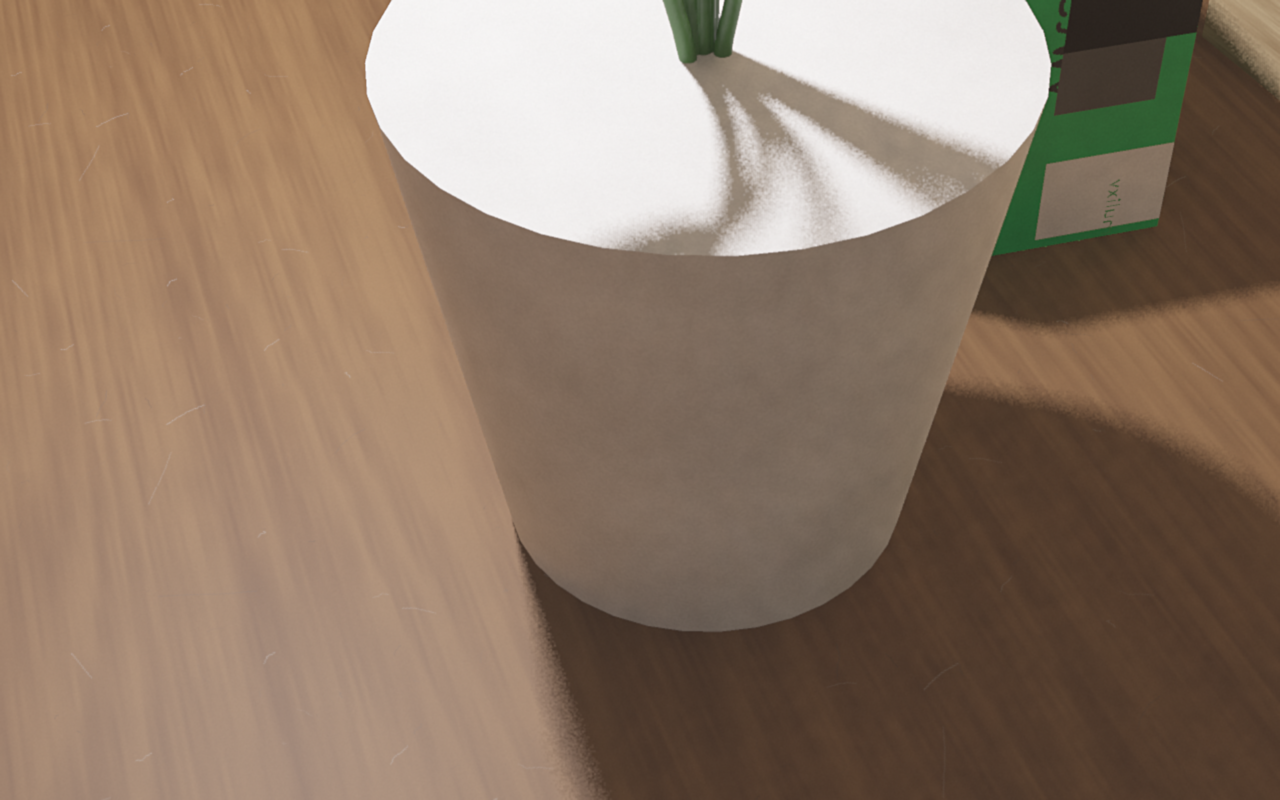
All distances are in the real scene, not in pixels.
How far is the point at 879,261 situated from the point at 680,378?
0.151ft

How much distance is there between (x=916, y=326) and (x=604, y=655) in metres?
0.115

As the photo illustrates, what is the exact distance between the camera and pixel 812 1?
0.413 m

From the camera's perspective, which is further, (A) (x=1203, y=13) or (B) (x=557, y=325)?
(A) (x=1203, y=13)

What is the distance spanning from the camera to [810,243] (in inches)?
13.76

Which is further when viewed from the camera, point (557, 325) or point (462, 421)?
point (462, 421)

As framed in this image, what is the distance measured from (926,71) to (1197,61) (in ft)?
0.892

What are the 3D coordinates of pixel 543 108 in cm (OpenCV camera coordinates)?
(-1.9, -5.9, 38.4)

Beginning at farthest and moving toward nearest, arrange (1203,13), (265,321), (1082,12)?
(1203,13)
(265,321)
(1082,12)

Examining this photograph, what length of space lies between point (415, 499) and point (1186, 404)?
8.06 inches

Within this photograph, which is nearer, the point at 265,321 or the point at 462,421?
the point at 462,421

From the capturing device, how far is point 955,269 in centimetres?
38.2

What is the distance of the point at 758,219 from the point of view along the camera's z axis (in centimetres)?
35.5

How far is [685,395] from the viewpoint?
38.0 cm

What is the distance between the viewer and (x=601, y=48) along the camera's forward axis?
401 millimetres

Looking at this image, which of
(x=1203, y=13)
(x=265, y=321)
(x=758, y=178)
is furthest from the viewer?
(x=1203, y=13)

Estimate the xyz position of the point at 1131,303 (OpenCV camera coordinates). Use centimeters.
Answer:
(13.9, -2.7, 53.7)

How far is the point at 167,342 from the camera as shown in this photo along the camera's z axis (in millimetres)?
532

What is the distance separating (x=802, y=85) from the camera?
389mm

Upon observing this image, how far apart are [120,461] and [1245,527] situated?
0.942 feet

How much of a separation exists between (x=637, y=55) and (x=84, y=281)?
0.743ft

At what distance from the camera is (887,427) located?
0.410 meters

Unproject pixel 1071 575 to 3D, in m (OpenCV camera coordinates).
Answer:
(0.104, 0.042, 0.460)
